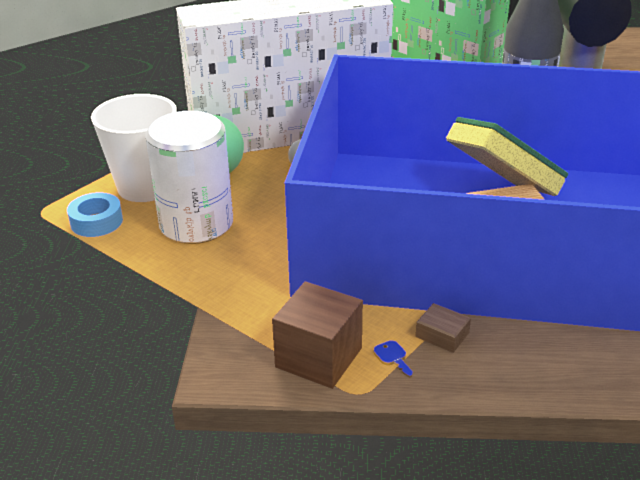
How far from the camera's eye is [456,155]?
0.938 metres

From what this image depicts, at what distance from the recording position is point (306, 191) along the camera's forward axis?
2.270ft

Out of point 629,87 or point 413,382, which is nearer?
point 413,382

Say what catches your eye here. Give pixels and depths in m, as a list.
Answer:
- block (318,334): 0.641 m
- key (392,356): 0.691 m

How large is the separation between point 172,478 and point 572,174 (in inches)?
42.89

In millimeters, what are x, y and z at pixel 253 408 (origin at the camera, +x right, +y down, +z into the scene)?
(-51, 130, 654)

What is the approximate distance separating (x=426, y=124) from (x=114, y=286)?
1427mm

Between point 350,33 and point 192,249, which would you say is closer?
point 192,249

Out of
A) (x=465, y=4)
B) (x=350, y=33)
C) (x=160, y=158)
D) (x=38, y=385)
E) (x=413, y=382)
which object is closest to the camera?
(x=413, y=382)

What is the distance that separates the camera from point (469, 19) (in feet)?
3.273

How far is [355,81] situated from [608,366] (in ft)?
1.317

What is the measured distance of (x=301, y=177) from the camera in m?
0.738

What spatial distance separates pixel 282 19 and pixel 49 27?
2.888 m

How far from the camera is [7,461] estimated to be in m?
1.717

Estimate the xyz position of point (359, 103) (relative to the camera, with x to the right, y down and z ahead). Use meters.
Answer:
(0.043, -0.148, 0.921)

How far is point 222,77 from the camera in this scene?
913mm

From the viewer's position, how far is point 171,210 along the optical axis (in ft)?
2.643

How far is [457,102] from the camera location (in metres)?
0.901
